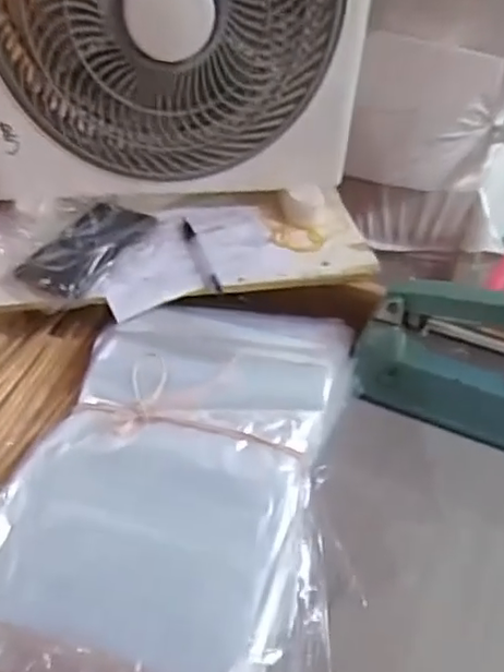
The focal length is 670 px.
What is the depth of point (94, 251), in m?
0.675
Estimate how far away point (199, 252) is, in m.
0.713
